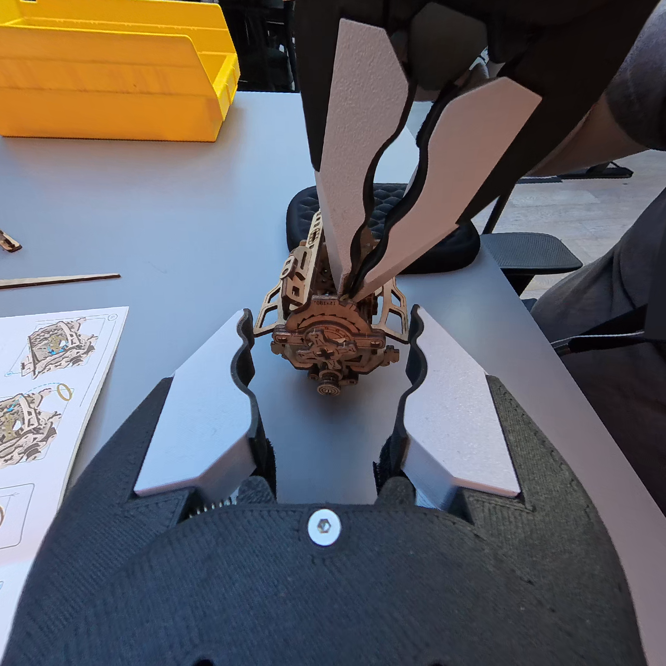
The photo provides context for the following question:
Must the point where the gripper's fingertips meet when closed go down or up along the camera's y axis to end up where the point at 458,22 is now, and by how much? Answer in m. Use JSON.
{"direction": "up", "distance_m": 0.083}

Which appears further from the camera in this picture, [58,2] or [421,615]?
[58,2]

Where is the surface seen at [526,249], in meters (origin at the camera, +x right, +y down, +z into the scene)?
(0.331, -0.143, 0.477)

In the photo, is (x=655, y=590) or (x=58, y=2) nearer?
(x=655, y=590)

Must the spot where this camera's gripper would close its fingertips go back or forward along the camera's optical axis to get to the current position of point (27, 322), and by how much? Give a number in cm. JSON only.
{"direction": "forward", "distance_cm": 4.6}

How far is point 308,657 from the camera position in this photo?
0.123 ft

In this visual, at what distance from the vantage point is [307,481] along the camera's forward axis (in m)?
0.152

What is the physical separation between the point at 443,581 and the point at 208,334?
0.641 ft

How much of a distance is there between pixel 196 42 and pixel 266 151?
24.6 centimetres

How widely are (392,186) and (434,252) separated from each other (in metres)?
0.105

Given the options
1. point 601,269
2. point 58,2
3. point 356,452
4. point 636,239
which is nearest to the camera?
point 356,452

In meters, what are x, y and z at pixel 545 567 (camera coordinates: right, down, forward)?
(0.037, 0.040, 0.048)

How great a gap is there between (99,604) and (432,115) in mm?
140

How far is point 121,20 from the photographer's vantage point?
1.337 ft

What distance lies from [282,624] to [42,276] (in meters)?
0.306

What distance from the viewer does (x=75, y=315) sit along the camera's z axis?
20.5cm

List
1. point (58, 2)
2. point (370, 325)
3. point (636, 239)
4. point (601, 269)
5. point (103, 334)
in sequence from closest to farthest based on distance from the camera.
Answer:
point (370, 325) → point (103, 334) → point (636, 239) → point (601, 269) → point (58, 2)

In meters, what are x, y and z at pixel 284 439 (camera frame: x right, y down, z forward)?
(-0.028, 0.062, 0.164)

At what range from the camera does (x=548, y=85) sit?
79 millimetres

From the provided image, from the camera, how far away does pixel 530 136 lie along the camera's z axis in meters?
0.087

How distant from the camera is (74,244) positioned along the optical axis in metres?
0.249

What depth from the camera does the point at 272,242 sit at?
26.6cm

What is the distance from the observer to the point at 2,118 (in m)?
0.336

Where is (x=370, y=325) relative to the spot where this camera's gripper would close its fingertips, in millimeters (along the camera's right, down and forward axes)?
(18, 11, -24)

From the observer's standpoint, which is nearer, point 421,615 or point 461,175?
point 421,615

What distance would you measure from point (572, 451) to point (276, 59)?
7.434 ft

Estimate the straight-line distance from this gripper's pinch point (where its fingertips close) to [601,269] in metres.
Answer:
0.316
